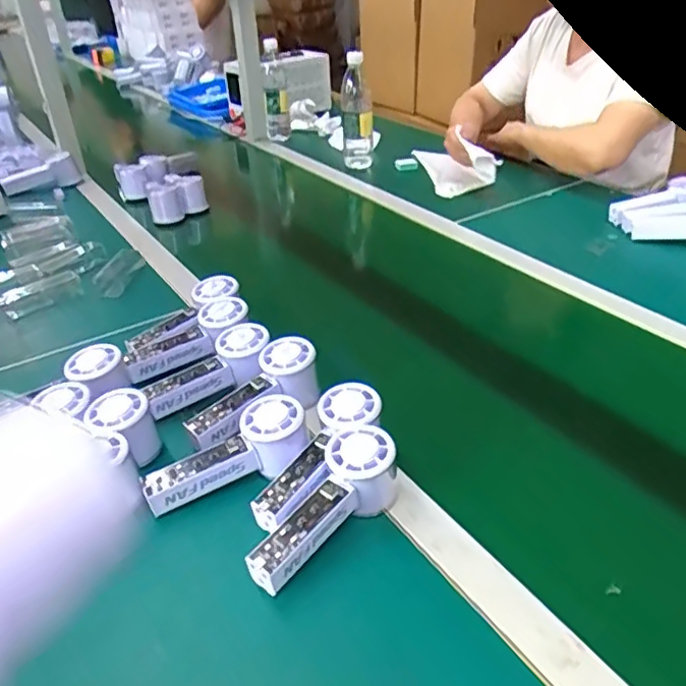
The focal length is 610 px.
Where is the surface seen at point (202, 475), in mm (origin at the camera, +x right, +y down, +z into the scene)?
(-122, 115, 529)

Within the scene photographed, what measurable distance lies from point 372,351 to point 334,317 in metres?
0.14

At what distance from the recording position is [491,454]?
168.8cm

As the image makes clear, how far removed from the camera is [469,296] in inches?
63.15

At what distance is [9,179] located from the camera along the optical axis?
135.7cm

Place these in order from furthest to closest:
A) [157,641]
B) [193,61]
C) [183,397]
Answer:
[193,61] > [183,397] > [157,641]

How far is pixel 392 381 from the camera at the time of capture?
173.3 cm

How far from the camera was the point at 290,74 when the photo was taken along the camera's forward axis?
1.62 metres

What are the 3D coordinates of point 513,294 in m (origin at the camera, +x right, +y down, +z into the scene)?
(0.434, -0.123, 1.563)

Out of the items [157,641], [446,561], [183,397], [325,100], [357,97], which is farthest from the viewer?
[325,100]

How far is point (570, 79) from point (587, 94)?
0.05 m

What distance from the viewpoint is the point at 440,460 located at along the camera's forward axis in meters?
1.80

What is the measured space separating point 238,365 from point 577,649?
401mm

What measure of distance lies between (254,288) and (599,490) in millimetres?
1023

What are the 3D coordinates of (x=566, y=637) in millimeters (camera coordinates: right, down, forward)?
(155, 205, 427)

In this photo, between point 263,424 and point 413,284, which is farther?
point 413,284

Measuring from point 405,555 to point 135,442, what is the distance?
263 millimetres

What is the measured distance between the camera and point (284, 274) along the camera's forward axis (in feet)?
5.51

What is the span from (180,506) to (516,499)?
127.9cm

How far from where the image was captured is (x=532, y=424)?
1.64 meters

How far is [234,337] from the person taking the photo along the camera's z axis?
2.168 feet

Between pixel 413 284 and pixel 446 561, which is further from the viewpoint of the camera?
pixel 413 284

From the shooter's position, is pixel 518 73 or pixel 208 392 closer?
pixel 208 392
